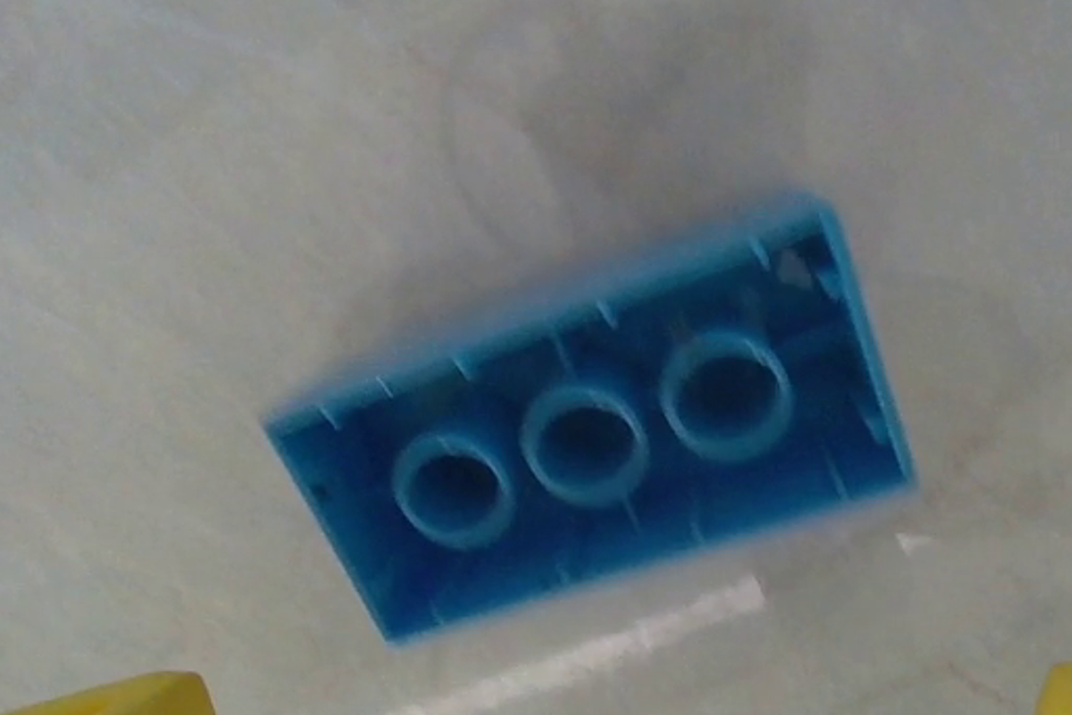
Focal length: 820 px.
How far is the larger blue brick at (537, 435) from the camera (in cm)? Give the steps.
Real size ≈ 6.4 cm
Opposite edges: (310, 505), (870, 334)
Size in the image = √((870 − 310)² + (505 − 334)²) = 586 px
Depth = focal length × real size / size in the image = 820 × 6.4 / 586 = 9.0 cm
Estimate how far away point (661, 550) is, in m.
0.093
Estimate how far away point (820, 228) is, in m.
0.082
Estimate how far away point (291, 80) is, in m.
0.099
